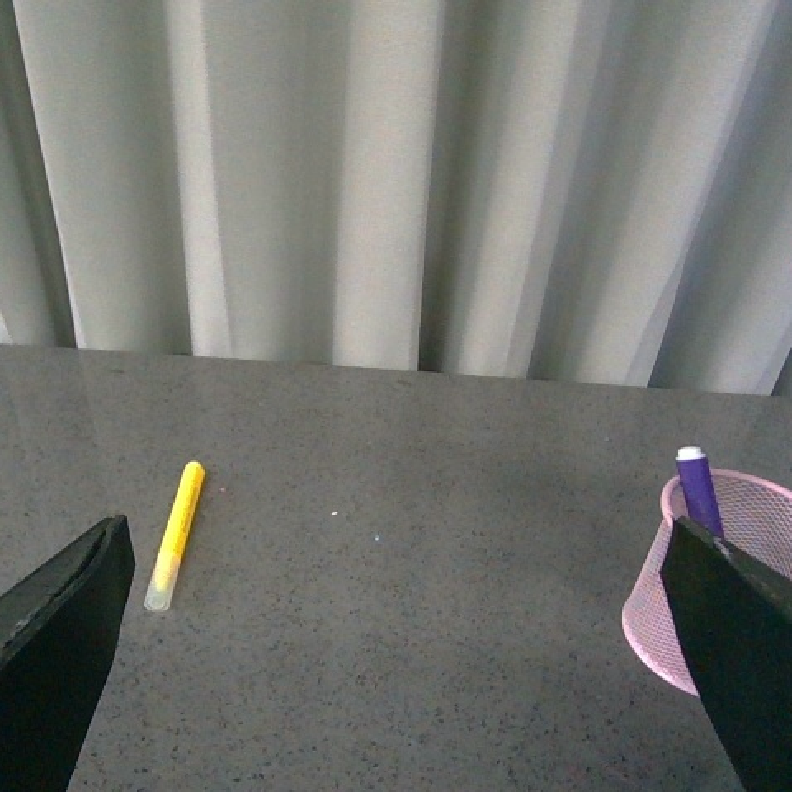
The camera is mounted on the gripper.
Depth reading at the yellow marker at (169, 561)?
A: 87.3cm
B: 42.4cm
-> B
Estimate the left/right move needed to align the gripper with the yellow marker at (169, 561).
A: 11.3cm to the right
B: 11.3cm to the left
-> B
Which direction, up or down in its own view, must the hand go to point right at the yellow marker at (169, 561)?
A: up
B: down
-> B
